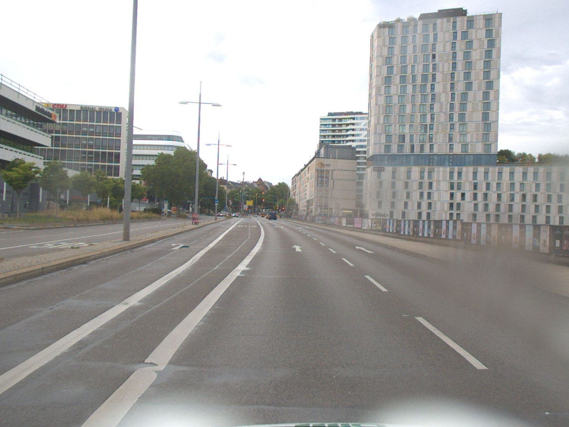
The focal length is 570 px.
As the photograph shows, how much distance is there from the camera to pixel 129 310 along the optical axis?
946cm

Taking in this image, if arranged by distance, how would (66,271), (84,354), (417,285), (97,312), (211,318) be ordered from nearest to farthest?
(84,354)
(211,318)
(97,312)
(417,285)
(66,271)

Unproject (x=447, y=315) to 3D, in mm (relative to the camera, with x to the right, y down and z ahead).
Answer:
(2676, 1591, 9354)

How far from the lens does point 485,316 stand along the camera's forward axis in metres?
9.25

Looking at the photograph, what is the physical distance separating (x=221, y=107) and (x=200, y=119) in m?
2.49

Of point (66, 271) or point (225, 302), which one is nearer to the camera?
point (225, 302)

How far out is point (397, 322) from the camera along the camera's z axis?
857cm

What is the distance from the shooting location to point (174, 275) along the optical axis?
14773 mm

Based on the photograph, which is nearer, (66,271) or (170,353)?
(170,353)

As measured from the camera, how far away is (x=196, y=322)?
27.5ft

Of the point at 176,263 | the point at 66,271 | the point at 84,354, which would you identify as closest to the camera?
the point at 84,354

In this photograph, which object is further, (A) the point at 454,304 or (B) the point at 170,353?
(A) the point at 454,304

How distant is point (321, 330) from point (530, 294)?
636 cm

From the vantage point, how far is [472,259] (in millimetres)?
20362

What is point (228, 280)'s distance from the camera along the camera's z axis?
540 inches

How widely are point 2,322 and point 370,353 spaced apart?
5468mm

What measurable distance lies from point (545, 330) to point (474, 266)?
9.21 meters

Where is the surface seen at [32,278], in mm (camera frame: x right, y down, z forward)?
(-5664, 1403, 13224)

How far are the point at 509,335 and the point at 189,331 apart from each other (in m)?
4.36

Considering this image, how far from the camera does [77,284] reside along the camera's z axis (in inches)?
504

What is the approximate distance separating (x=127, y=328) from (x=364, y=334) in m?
3.25

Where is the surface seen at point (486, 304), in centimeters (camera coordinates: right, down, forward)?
(380, 164, 1064)

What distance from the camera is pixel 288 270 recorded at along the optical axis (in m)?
16.8
